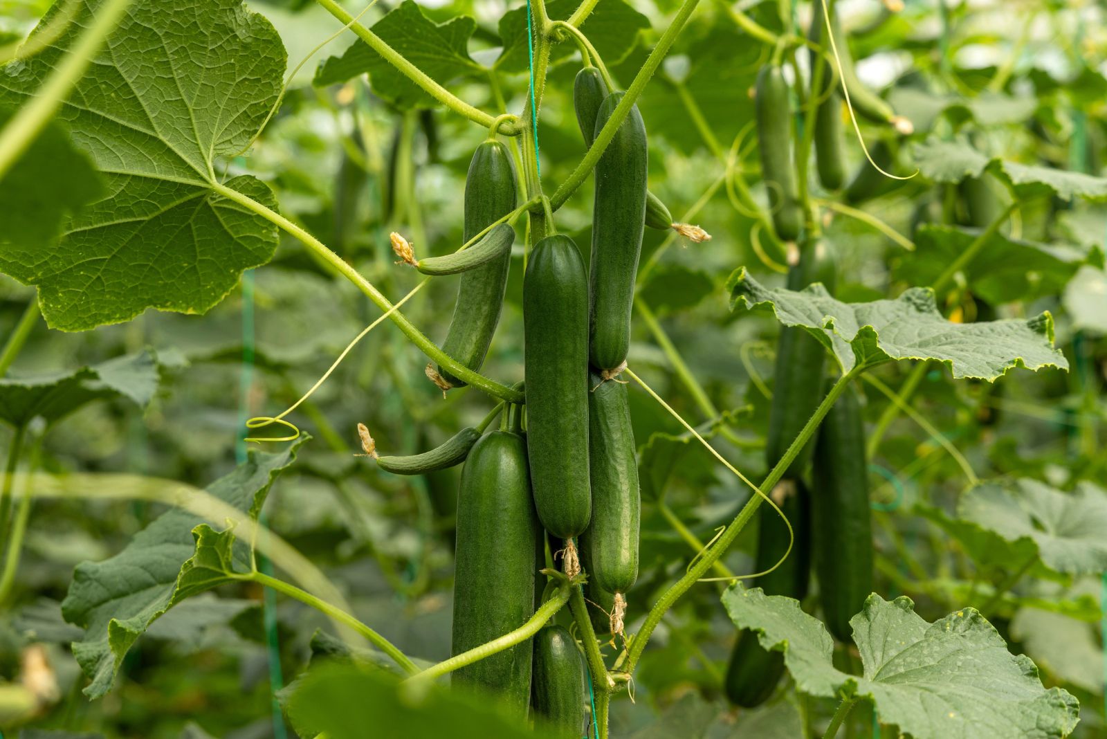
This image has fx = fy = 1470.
deeper of the broad cucumber leaf at 903,330 and the cucumber at 558,382 = broad cucumber leaf
the cucumber at 558,382 span across (centimetres) = 2.9
the green stem at 374,295 longest dimension (centimetres) = 19.1
the cucumber at 558,382 real-world length (centimetres) = 14.7
